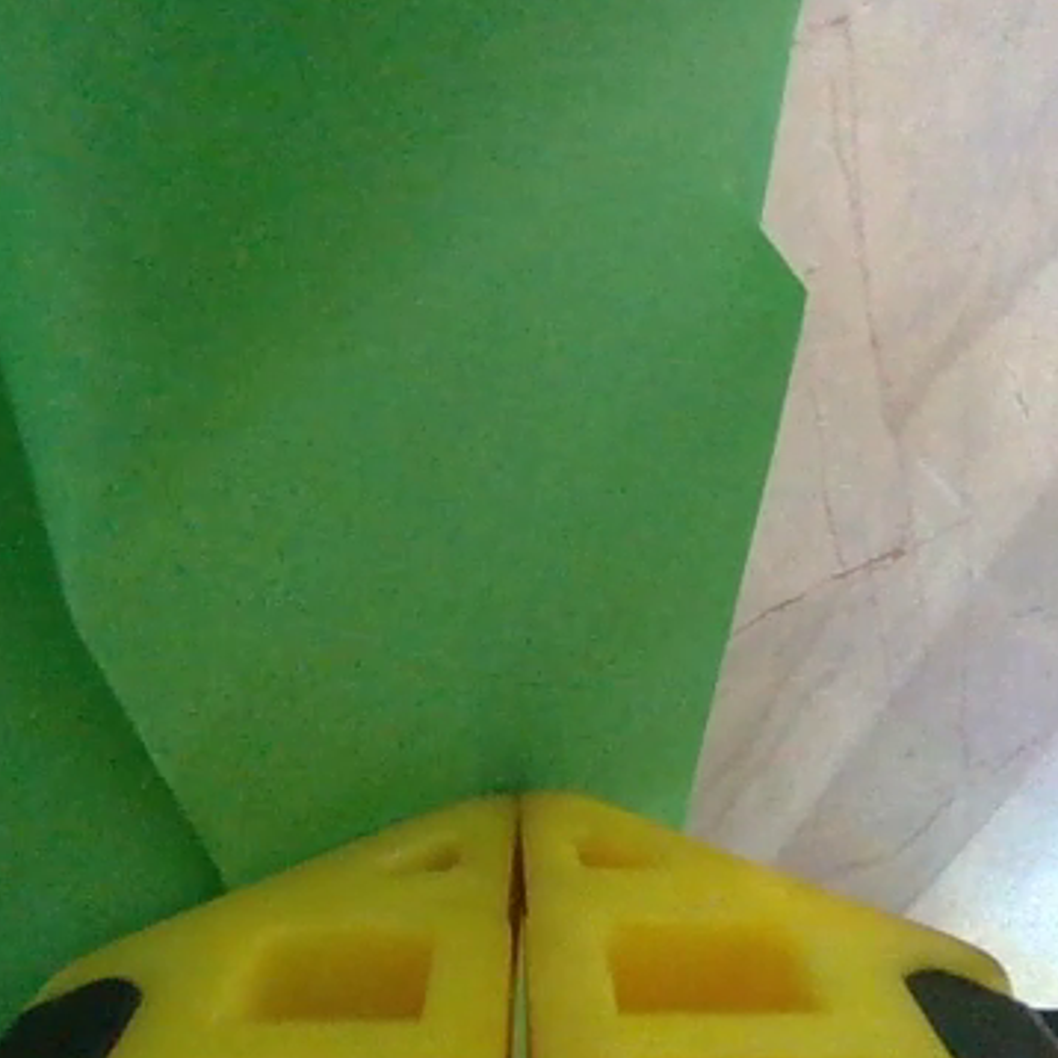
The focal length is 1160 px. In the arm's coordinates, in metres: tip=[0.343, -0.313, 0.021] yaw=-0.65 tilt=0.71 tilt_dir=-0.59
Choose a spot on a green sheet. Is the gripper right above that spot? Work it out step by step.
Green sheet: pixel (326, 57)
Where the gripper would land: (511, 852)
Gap right in the picture ~ -0.014 m
Gap up in the picture ~ 0.063 m
Picture right, in the arm's axes = (cos(yaw), sin(yaw)) = (cos(-0.65), sin(-0.65)) = (0.796, -0.605)
Picture up, in the arm's axes = (-sin(yaw), cos(yaw)) = (0.605, 0.796)
Move = gap right * picture right + gap up * picture up = -0.014 * (0.796, -0.605) + 0.063 * (0.605, 0.796) = (0.027, 0.059) m
New position = tip + move = (0.343, -0.313) + (0.027, 0.059) = (0.370, -0.254) m
Distance to move = sqrt(0.027**2 + 0.059**2) = 0.065 m
Lined up (within 0.02 m)? 0.065 >= 0.02, so no
